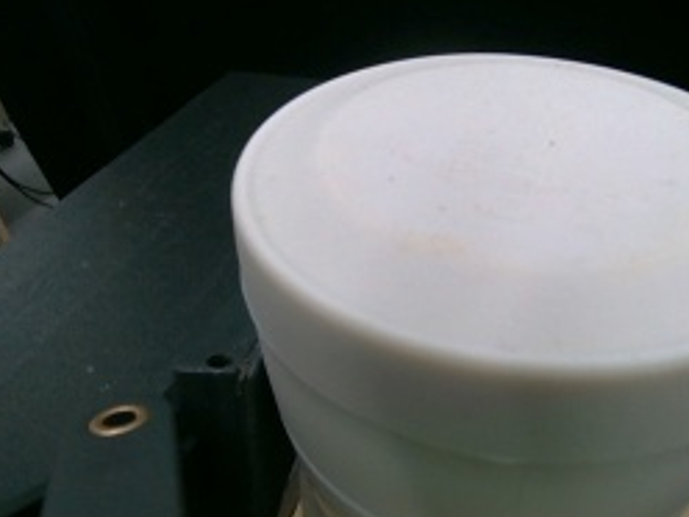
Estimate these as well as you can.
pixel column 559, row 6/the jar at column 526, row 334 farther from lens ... pixel column 559, row 6
